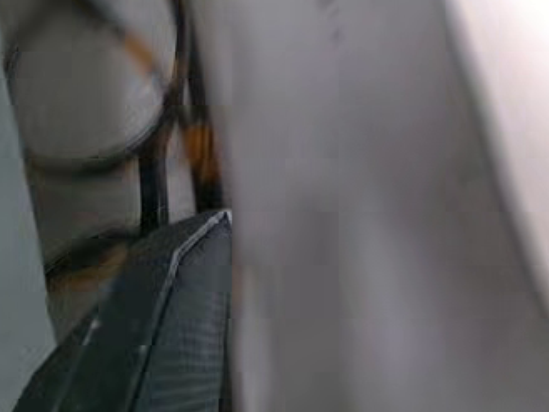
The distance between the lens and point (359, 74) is 0.182 meters.
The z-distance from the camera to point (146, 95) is 0.162 meters.
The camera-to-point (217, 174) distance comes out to 0.160 meters.
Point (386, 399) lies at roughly 0.149 meters from the camera.
